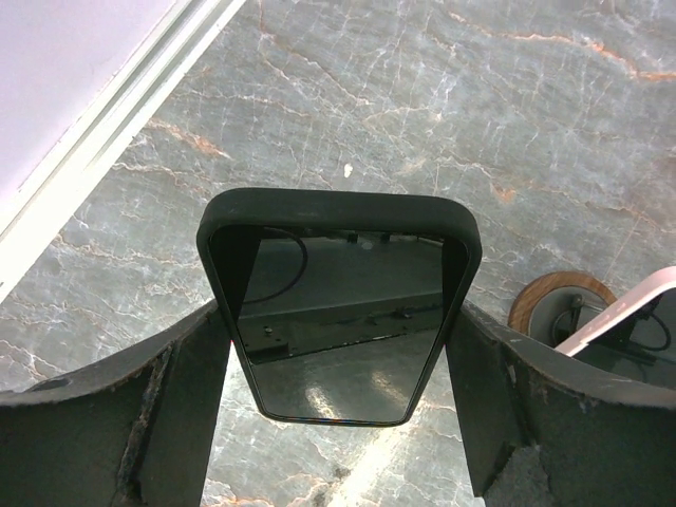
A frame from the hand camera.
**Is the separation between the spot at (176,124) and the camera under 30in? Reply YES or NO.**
YES.

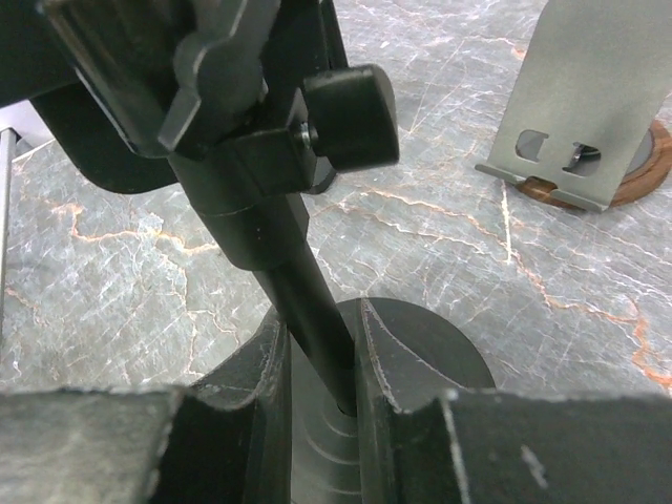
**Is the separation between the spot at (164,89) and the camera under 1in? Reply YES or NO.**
NO.

